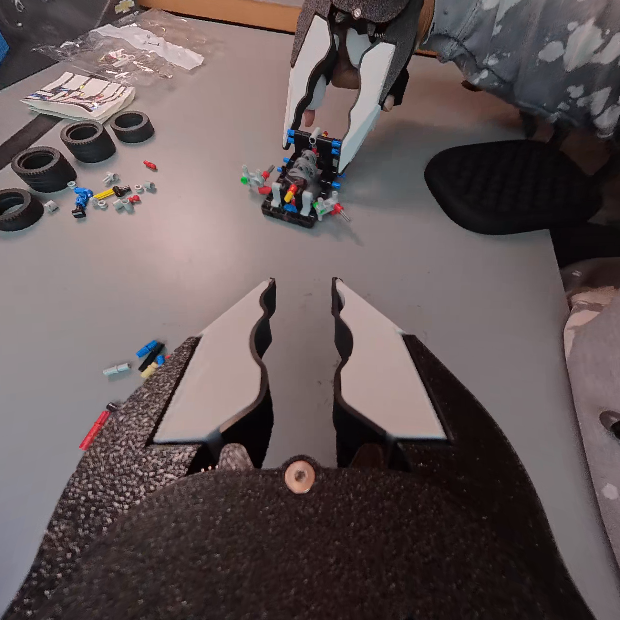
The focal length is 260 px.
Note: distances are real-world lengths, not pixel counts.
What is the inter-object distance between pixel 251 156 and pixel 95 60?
0.919ft

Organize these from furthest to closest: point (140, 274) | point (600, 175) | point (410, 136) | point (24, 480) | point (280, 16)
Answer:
point (600, 175) → point (280, 16) → point (410, 136) → point (140, 274) → point (24, 480)

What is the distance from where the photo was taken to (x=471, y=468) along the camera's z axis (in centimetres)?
5.7

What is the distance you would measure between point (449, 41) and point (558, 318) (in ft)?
0.984

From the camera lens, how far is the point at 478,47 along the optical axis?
268mm

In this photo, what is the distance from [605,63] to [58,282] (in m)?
0.532

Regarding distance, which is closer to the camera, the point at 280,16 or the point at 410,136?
the point at 410,136

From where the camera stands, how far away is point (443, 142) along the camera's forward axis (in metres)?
0.337

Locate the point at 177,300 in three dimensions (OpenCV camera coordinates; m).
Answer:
(-0.111, -0.008, 0.219)

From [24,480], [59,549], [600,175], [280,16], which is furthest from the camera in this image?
[600,175]

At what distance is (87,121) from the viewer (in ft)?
0.940

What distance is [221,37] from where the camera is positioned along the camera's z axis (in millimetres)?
442

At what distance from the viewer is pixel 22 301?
0.692ft

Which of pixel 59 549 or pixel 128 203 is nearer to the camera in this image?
pixel 59 549

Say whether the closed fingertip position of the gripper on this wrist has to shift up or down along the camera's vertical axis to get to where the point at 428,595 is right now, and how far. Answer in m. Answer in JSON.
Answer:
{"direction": "down", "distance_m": 0.057}

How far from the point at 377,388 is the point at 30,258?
31.5 centimetres

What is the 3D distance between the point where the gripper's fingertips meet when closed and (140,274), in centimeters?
16.8

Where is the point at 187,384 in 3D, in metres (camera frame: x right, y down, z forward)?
(-0.036, 0.022, 0.076)

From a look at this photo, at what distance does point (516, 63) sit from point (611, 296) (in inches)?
9.97

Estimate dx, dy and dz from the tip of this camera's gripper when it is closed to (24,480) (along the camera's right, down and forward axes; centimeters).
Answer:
(-17.4, 11.8, 0.6)

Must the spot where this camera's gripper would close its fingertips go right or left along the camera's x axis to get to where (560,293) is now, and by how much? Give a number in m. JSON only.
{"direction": "right", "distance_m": 0.230}

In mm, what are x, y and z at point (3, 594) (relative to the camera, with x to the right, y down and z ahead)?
(-160, 149, 136)

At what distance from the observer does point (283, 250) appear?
0.248 m

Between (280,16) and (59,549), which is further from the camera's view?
(280,16)

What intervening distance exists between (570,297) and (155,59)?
0.604 meters

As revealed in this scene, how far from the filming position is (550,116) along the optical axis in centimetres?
29.6

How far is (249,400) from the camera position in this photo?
71 millimetres
